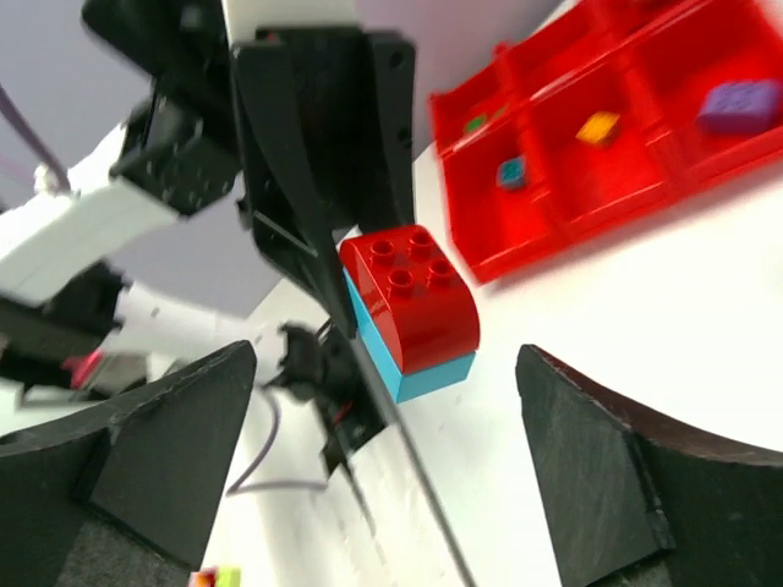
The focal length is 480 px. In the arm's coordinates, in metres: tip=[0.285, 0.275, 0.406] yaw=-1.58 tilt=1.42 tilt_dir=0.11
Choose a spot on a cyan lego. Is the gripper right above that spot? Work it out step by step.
Cyan lego: pixel (425, 382)
Going straight down, the gripper lands at: (426, 370)
Offset right in the picture ≈ -0.008 m
Offset up in the picture ≈ 0.001 m
Picture right, in the arm's axes = (cos(yaw), sin(yaw)) = (cos(-1.58), sin(-1.58)) = (-0.009, -1.000)
Picture up, in the arm's axes = (-sin(yaw), cos(yaw)) = (1.000, -0.009)
Move = offset right · picture right + offset up · picture up = -0.008 · (-0.009, -1.000) + 0.001 · (1.000, -0.009) = (0.001, 0.008) m
Target = tip + move = (0.285, 0.275) + (0.001, 0.008) = (0.286, 0.283) m
Distance to move = √(0.001² + 0.008²) = 0.008 m
Lined up (within 0.02 m)? 0.008 < 0.02, so yes
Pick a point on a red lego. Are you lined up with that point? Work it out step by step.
Red lego: pixel (417, 299)
Going straight down, the gripper lands at: (426, 370)
Offset right in the picture ≈ 0.005 m
Offset up in the picture ≈ 0.022 m
Picture right, in the arm's axes = (cos(yaw), sin(yaw)) = (cos(-1.58), sin(-1.58)) = (-0.009, -1.000)
Picture up, in the arm's axes = (-sin(yaw), cos(yaw)) = (1.000, -0.009)
Move = offset right · picture right + offset up · picture up = 0.005 · (-0.009, -1.000) + 0.022 · (1.000, -0.009) = (0.022, -0.005) m
Target = tip + move = (0.285, 0.275) + (0.022, -0.005) = (0.307, 0.270) m
Distance to move = √(0.022² + (-0.005)²) = 0.023 m
Lined up (within 0.02 m)? 0.023 ≥ 0.02, so no
